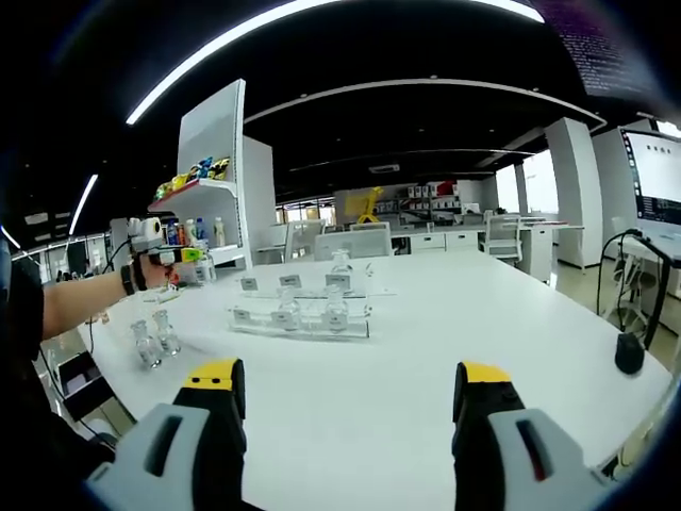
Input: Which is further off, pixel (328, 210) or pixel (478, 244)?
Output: pixel (328, 210)
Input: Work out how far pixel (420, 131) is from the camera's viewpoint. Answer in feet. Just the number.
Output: 12.8
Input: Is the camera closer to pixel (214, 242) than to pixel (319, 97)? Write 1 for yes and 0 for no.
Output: 1
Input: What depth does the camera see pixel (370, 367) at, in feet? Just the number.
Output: 1.0
